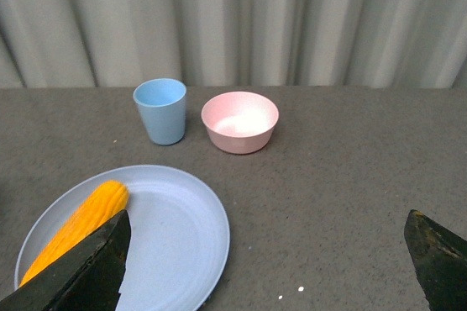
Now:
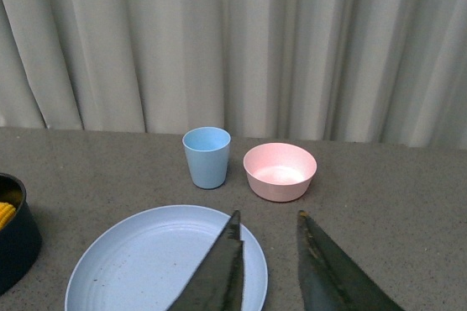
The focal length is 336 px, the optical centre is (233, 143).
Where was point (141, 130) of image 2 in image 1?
[91, 85]
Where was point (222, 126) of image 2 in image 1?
[178, 76]
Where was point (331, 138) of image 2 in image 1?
[295, 82]
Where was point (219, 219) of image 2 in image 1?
[178, 178]
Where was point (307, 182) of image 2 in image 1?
[270, 132]
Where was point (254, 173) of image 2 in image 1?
[214, 126]
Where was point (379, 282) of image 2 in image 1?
[341, 229]
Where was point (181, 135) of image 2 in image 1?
[133, 89]
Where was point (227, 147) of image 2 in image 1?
[183, 100]
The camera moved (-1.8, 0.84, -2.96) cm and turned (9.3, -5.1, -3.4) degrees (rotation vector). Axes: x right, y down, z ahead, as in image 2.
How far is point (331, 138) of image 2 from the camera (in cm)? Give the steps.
In image 1: (295, 82)
Lens distortion: small
With the camera's turn undone = (295, 82) rotated by (-9.3, 5.1, 3.4) degrees = (327, 141)
Disparity in x = 327 − 331 = -4 px, too small to triangulate
Depth by eye ≈ 73.6 cm
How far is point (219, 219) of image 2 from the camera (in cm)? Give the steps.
In image 1: (178, 178)
Lens distortion: small
With the camera's turn undone = (178, 178) rotated by (-9.3, 5.1, 3.4) degrees = (204, 231)
Disparity in x = 204 − 219 = -15 px
Pixels from centre = 204 − 233 = -29 px
Depth = (focal length × move right − pixels from centre × move ahead) / disparity = (336 × (-1.8) − (-29) × (-2.96)) / (-15) = (-604.8 − 85.84) / (-15) = -690.64 / (-15) = 46.0 cm
